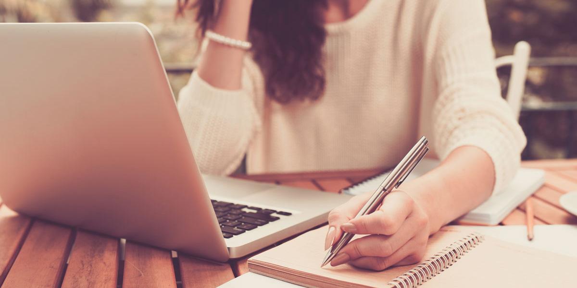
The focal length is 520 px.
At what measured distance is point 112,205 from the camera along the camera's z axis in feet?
1.90

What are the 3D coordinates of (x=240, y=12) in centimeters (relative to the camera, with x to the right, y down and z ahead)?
(-10, -26, 104)

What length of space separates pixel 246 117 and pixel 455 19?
19.2 inches

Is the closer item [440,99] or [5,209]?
[5,209]

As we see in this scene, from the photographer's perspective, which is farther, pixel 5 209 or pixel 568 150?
pixel 568 150

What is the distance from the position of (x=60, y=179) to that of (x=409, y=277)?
16.1 inches

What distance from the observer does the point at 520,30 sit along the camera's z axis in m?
5.71

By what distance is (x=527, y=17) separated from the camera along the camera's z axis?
5.68 meters

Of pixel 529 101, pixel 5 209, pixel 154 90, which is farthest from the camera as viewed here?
pixel 529 101

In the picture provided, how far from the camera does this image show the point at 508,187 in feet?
2.70

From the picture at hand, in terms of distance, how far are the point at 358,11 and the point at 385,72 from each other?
0.55 feet

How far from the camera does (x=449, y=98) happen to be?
94cm

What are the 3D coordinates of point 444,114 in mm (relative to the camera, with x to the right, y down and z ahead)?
(278, -52, 923)

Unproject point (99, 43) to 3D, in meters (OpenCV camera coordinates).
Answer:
(-0.17, -0.09, 0.45)

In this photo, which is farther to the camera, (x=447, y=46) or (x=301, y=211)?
(x=447, y=46)

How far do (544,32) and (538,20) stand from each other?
0.16 metres

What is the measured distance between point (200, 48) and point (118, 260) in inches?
31.2

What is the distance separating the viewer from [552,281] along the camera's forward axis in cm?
46

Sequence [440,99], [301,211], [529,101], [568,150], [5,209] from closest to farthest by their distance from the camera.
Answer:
[301,211] < [5,209] < [440,99] < [568,150] < [529,101]

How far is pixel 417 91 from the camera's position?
4.23 ft

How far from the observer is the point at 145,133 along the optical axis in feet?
1.54

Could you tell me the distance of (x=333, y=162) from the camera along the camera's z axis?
4.51ft

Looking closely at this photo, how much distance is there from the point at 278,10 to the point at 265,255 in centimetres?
86
